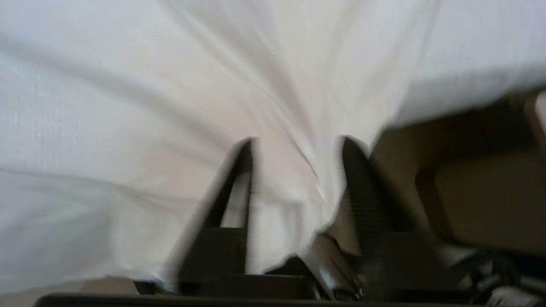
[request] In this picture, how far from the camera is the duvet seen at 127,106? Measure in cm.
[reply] 22.3 centimetres
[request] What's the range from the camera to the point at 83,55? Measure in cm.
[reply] 21.5 centimetres
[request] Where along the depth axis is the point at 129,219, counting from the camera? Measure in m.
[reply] 0.253 metres
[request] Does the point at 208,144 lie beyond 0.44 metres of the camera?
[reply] No
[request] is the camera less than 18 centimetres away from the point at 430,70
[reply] No
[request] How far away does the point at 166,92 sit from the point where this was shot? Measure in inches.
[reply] 9.0 inches
